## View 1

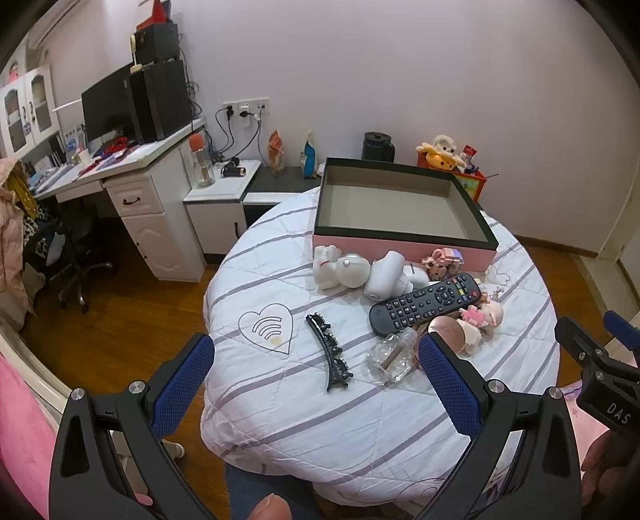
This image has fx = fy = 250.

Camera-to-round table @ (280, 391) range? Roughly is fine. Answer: 23 centimeters
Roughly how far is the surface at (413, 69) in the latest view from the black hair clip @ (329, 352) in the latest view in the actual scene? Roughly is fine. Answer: 125 centimeters
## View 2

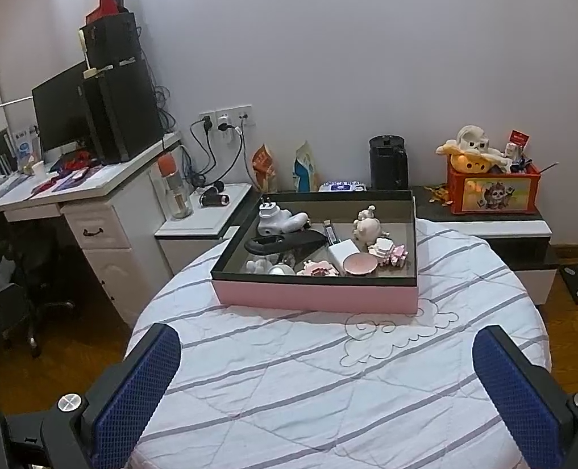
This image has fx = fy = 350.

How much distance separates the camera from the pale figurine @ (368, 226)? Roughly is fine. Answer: 54 centimeters
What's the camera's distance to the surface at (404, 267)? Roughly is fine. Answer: 50 centimeters
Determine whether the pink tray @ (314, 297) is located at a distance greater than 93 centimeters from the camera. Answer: no
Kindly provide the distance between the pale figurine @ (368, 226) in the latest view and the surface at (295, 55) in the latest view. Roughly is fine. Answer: 96 centimeters
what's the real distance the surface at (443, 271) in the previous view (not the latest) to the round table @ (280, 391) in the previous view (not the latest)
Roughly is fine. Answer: 26 centimeters
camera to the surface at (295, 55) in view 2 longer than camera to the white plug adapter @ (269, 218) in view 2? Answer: yes
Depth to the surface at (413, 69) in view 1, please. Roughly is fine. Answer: 83 centimeters
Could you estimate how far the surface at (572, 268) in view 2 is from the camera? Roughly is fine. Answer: 125 centimeters
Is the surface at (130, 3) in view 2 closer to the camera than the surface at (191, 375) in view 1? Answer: no
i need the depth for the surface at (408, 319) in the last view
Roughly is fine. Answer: 42 centimeters
